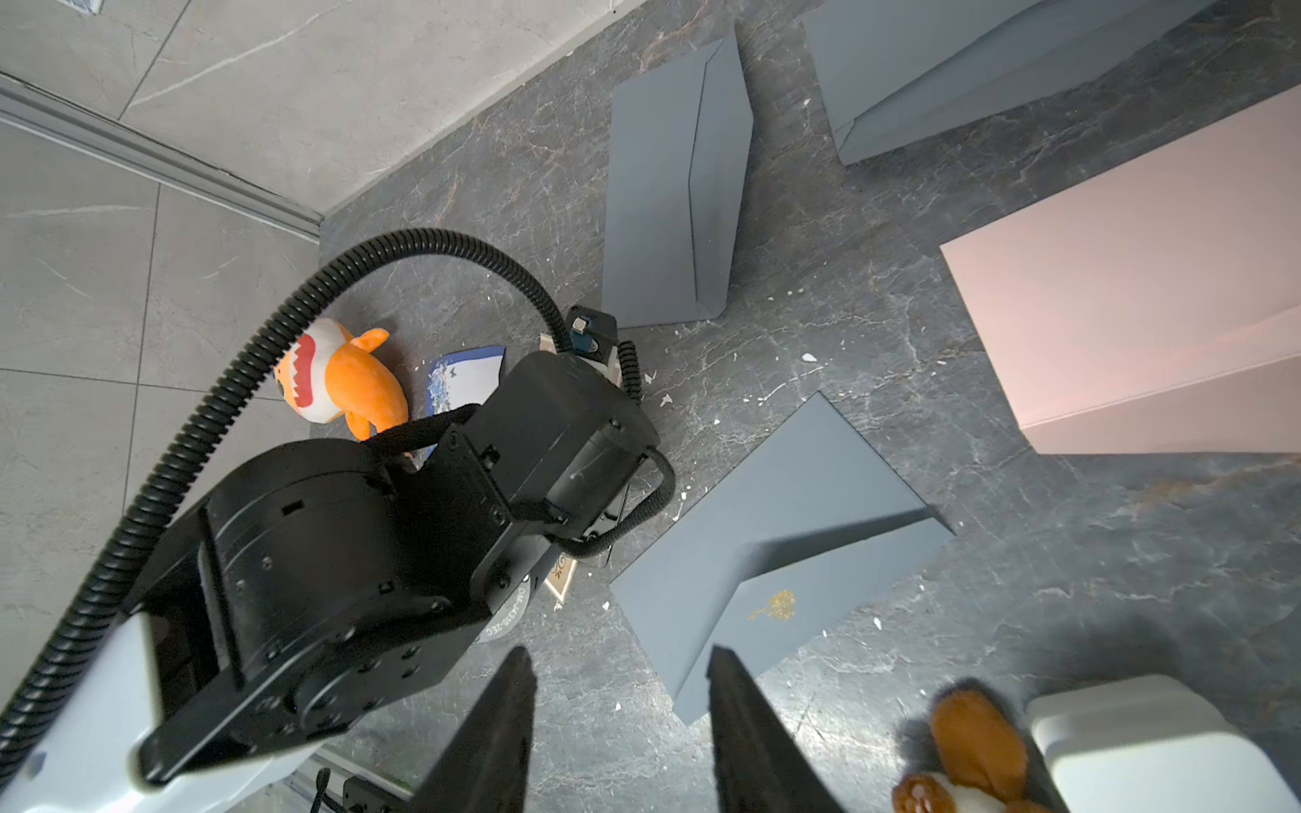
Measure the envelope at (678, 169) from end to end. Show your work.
Physical span: about 21.6 cm
Endpoints: (669, 323), (686, 56)
Span in pixels = sqrt((686 - 669)^2 + (323 - 56)^2) = 268 px
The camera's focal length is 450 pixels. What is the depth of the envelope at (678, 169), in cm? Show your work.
Depth = focal length * physical span / span in pixels = 450 * 21.6 / 268 = 36.3 cm
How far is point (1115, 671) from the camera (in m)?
0.226
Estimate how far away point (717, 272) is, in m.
0.355
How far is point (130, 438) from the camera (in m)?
0.573
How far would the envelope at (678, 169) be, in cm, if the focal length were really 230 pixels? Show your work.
Depth = focal length * physical span / span in pixels = 230 * 21.6 / 268 = 18.5 cm
